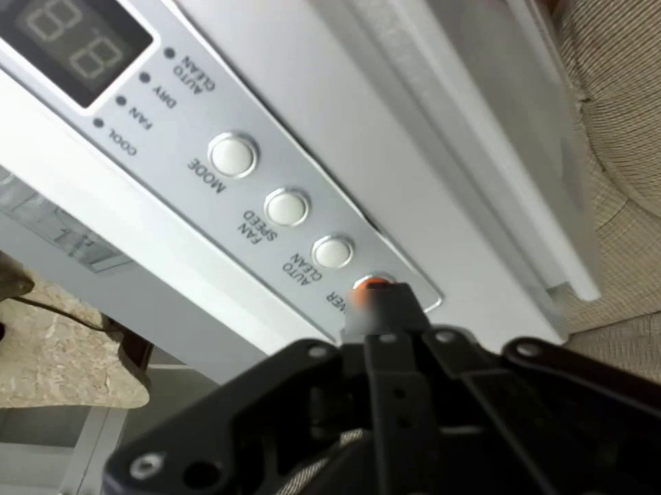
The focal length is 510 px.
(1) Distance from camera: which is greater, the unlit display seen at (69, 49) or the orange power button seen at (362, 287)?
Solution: Probably the orange power button.
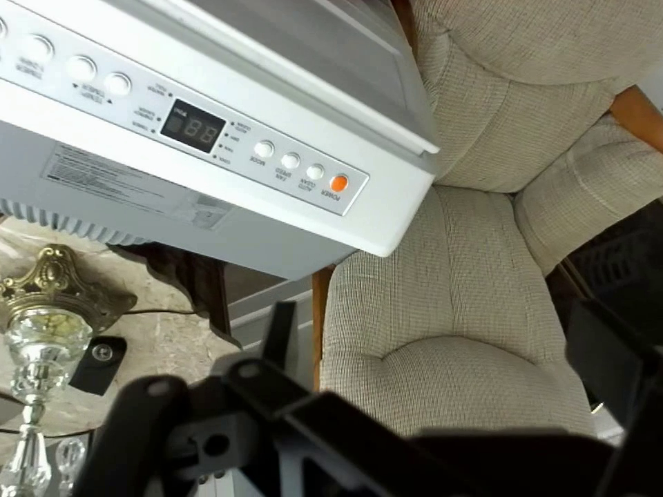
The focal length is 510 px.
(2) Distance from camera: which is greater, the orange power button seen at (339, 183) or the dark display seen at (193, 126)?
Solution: Probably the orange power button.
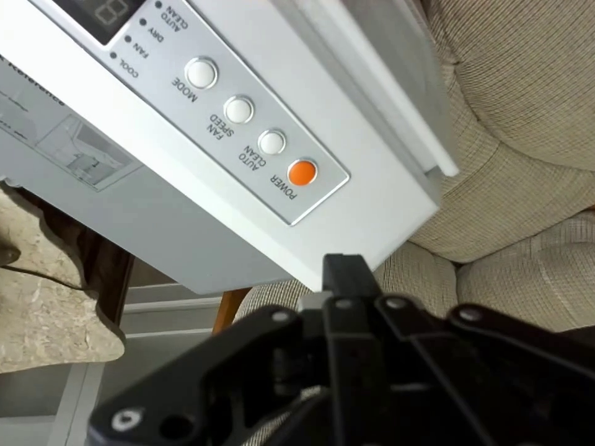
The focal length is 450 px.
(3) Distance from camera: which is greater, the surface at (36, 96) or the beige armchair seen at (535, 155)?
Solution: Probably the beige armchair seen at (535, 155).
